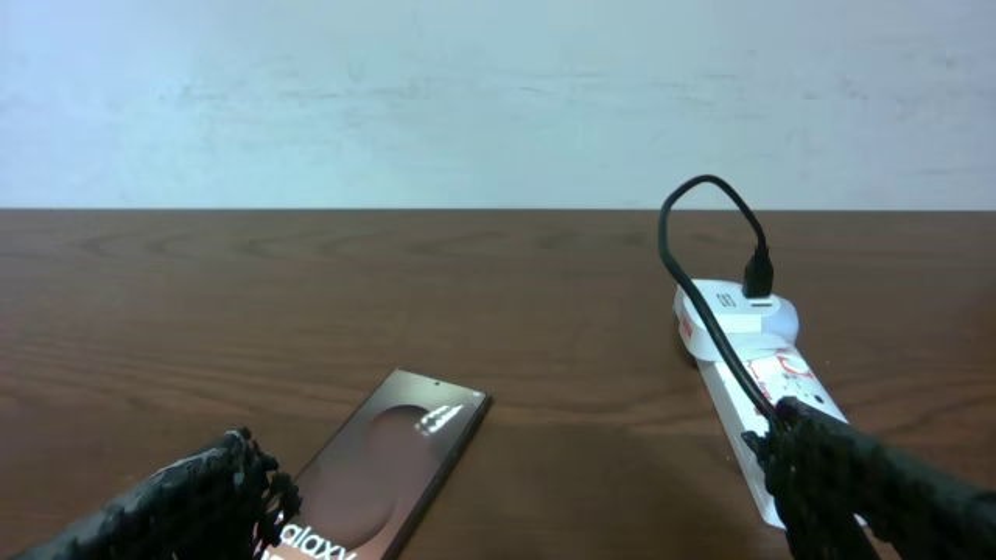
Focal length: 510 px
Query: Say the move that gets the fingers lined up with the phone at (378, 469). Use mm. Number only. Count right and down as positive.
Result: -66, 146
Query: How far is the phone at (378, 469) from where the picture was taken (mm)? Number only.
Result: 285
